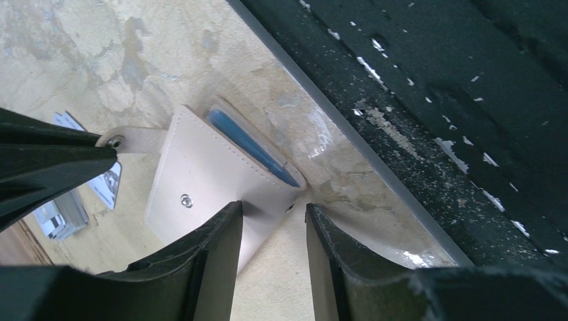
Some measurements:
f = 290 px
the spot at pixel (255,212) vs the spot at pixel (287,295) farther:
the spot at pixel (287,295)
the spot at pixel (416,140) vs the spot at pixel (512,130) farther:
the spot at pixel (416,140)
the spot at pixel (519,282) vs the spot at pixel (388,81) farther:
the spot at pixel (388,81)
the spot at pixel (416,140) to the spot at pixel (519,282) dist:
98mm
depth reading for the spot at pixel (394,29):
111mm
